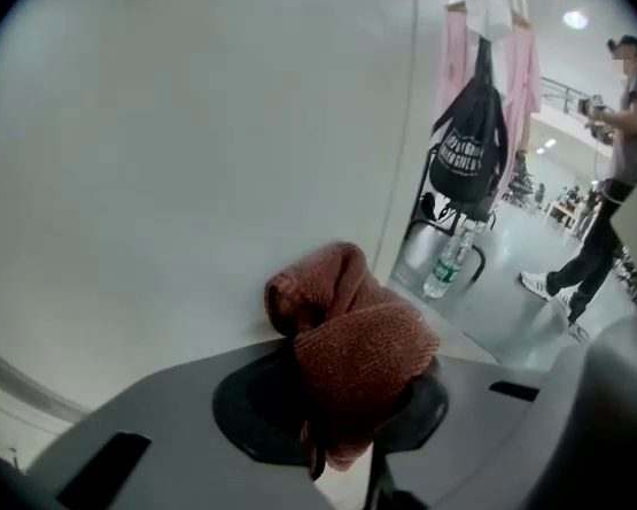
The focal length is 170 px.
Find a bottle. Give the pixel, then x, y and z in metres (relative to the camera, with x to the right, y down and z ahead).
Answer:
(448, 270), at (0.453, 0.055, 0.522)

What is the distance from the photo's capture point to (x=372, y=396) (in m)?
0.06

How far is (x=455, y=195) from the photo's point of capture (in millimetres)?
521

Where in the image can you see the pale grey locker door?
(170, 155)

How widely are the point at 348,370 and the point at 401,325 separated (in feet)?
0.10

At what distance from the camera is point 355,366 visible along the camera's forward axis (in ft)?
0.22

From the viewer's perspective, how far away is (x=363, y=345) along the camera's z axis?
69mm

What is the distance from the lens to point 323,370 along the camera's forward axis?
71 mm

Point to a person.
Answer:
(619,155)

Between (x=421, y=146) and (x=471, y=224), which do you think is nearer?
(x=421, y=146)

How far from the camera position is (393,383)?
6.1cm

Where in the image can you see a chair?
[481, 265]

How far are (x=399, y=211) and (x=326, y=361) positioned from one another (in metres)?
0.09

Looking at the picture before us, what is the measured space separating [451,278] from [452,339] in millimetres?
212

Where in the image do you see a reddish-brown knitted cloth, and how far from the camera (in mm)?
(347,339), 72 mm

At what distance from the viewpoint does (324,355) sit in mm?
73

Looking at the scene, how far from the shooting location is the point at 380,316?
0.07m

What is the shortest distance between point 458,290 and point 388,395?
2.682ft

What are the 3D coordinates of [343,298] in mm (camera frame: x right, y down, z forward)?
(13, 22, 86)

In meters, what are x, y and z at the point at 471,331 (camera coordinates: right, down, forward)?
(0.545, 0.275, 0.470)

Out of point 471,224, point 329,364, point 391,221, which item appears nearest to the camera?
point 329,364

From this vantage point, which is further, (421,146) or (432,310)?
(432,310)
